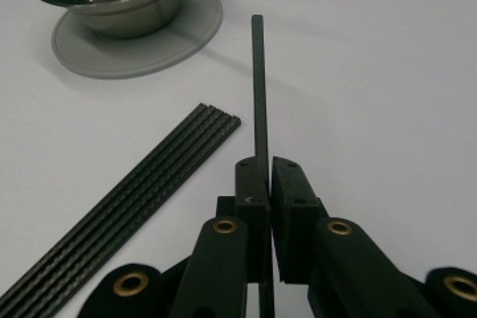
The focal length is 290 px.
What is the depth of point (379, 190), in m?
0.162
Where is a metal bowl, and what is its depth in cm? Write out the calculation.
Pixel: (121, 19)
Edge pixels: (80, 19), (171, 19)
Size in the image = 171 - 80 = 91 px
True size: about 7.3 cm
Depth = focal length * true size / size in the image = 290 * 7.3 / 91 = 23.3 cm
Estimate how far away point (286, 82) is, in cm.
21.4
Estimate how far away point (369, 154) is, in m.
0.175
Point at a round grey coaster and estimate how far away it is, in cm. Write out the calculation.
Pixel: (97, 56)
Edge pixels: (54, 49), (214, 32)
Size in the image = sqrt((214 - 54)^2 + (49 - 32)^2) = 161 px
True size: about 14.5 cm
Depth = focal length * true size / size in the image = 290 * 14.5 / 161 = 26.1 cm
